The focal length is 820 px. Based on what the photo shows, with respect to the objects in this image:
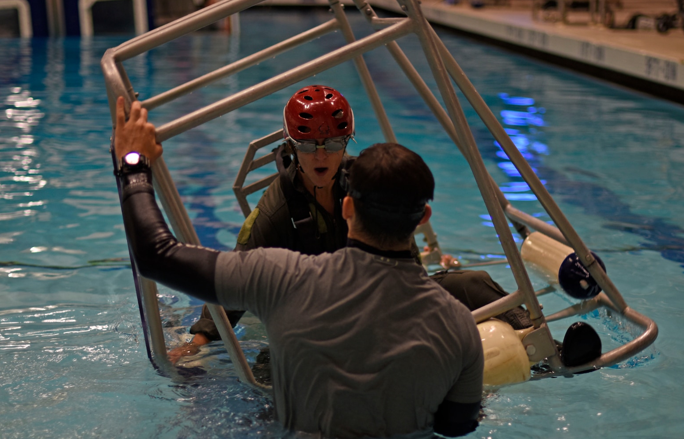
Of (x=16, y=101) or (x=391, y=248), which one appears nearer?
(x=391, y=248)

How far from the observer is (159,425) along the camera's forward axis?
10.1 feet

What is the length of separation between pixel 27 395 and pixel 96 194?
341 cm

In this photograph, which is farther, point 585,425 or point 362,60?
point 362,60

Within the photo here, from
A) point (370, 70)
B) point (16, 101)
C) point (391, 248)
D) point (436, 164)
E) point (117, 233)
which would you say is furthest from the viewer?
point (370, 70)

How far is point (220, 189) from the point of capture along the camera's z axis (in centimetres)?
687

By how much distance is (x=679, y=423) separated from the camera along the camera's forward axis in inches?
129

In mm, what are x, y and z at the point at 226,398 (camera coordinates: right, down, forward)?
(-454, 697, 3185)

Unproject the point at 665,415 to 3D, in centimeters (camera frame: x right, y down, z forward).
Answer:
(131, 79, 334)

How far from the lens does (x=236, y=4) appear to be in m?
2.76

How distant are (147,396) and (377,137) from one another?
557cm

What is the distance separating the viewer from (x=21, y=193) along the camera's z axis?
6.58m

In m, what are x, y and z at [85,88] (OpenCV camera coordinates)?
(-3.60, -1.84, 11.36)

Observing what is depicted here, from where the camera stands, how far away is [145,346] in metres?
3.91

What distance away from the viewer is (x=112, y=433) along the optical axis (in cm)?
306

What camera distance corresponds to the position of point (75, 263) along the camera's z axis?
16.8 feet

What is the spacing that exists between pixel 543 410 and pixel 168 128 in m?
1.86

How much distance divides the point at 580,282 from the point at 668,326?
40.7 inches

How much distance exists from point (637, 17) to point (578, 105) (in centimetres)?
385

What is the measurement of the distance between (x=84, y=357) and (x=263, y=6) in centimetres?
2456

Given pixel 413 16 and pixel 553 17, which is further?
pixel 553 17

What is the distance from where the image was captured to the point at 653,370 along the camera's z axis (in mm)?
3714

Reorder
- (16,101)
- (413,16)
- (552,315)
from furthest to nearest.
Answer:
(16,101), (552,315), (413,16)
